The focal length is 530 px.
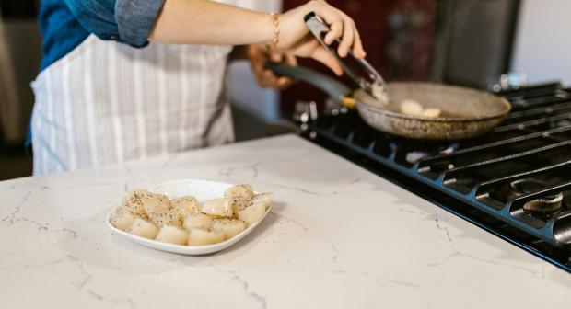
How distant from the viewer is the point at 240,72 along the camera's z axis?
2756mm

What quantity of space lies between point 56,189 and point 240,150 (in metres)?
0.36

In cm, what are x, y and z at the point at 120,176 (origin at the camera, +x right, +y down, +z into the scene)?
(-29, 4, 93)

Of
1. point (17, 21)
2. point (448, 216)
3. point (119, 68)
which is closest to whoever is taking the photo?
point (448, 216)

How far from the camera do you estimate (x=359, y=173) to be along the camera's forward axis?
966mm

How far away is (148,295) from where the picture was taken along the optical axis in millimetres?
597

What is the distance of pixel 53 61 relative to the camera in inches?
44.7

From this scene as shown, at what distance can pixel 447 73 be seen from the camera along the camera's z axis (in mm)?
2723

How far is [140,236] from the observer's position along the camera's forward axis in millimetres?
662

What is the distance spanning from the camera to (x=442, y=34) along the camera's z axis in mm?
2742

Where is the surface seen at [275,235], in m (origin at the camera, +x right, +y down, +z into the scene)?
(-0.01, 0.11, 0.73)

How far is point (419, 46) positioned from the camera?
2857 millimetres

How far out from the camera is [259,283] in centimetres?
62

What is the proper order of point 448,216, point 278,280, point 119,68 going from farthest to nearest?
point 119,68 → point 448,216 → point 278,280

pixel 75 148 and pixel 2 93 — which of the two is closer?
pixel 75 148

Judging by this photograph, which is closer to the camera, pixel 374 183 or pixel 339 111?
pixel 374 183

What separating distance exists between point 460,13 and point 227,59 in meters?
1.68

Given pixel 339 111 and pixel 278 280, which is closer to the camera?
pixel 278 280

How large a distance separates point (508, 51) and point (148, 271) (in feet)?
6.73

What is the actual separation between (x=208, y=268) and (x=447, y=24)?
2377mm

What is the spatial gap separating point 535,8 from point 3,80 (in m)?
2.33

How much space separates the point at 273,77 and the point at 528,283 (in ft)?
2.75

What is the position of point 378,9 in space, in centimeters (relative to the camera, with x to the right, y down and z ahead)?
(47, -74, 269)
